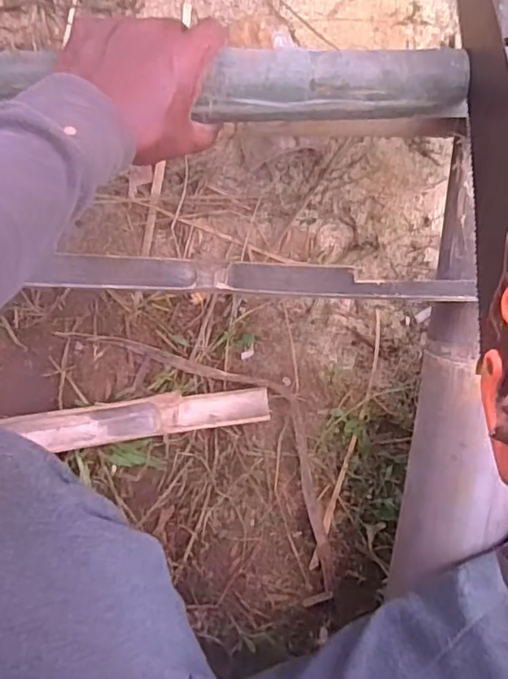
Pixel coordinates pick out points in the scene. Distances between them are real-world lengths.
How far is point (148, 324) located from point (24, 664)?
39.7cm

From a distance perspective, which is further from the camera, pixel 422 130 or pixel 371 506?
pixel 371 506

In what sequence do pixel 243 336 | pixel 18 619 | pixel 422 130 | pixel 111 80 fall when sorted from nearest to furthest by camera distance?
pixel 18 619 → pixel 111 80 → pixel 422 130 → pixel 243 336

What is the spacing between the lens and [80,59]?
0.363m

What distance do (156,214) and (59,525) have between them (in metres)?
0.402

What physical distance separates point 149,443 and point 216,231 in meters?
0.221

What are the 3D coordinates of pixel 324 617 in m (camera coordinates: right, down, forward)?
(0.075, 0.295, 0.599)

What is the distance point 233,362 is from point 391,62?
1.010ft

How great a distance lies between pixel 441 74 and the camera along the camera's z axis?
15.81 inches

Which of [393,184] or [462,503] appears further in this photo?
[393,184]

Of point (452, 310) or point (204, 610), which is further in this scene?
point (204, 610)

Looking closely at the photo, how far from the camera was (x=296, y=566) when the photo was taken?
59.4 centimetres

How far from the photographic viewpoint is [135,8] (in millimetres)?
564

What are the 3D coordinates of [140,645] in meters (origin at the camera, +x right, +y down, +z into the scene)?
(-0.049, 0.131, 0.246)

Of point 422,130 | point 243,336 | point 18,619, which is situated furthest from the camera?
point 243,336

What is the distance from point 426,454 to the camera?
1.634 ft

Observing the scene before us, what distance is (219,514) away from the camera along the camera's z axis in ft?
1.917

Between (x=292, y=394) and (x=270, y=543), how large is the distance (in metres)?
0.158

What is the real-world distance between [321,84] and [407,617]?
42.7cm

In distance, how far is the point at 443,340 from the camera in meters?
0.477

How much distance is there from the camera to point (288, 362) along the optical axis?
583mm

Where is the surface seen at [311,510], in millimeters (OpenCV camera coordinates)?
(60, 177, 582)

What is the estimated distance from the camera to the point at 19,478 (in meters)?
0.217
